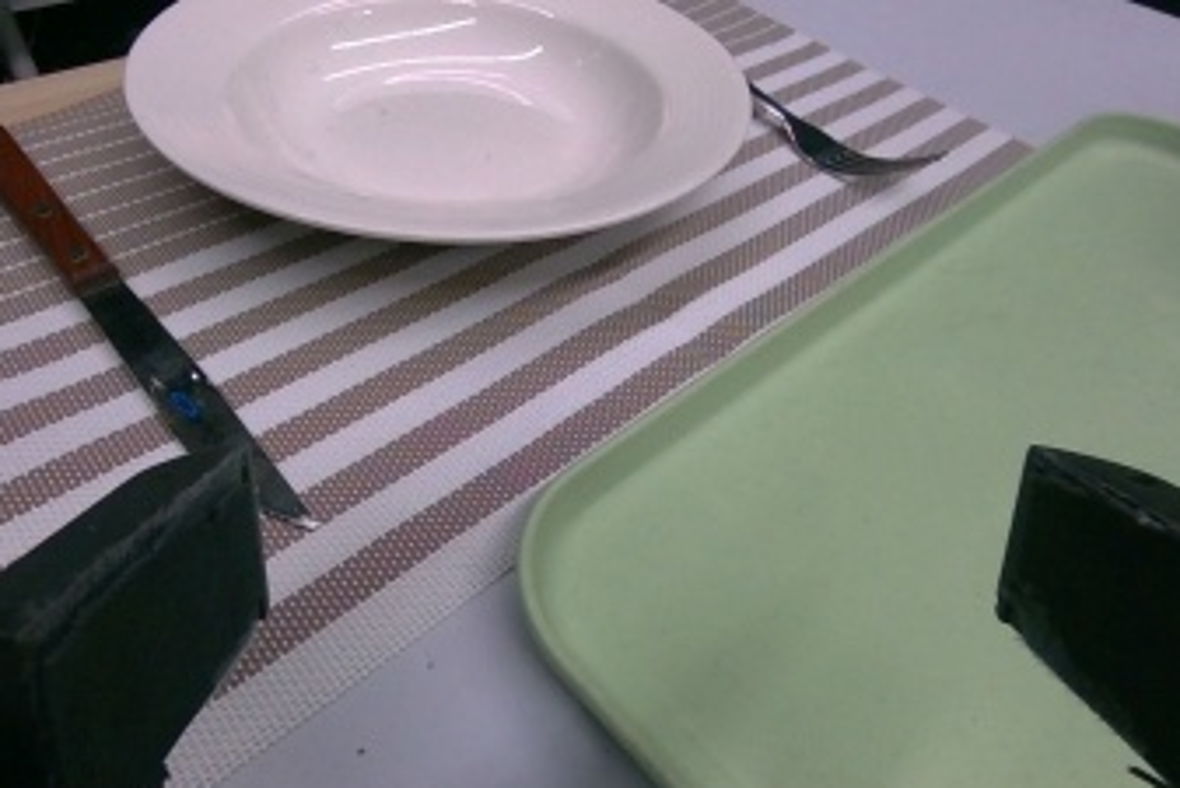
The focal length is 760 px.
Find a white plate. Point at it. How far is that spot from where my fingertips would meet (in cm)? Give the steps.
Where the fingertips would meet: at (628, 471), depth ≈ 11.4 cm
White plate: at (425, 120), depth ≈ 28.8 cm
Forward = object depth − fingertip depth = 28.8 − 11.4 = 17.4 cm
Right of the fingertips ≈ -6.2 cm
Down from the fingertips ≈ -12.2 cm
Total distance = √(forward² + right² + down²) = √(17.4² + (-6.2)² + (-12.2)²) = 22.1 cm
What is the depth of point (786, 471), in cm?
20.1
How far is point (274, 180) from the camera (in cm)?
21.4
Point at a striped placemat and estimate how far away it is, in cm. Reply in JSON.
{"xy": [425, 369], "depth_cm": 21.6}
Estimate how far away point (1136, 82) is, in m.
0.394
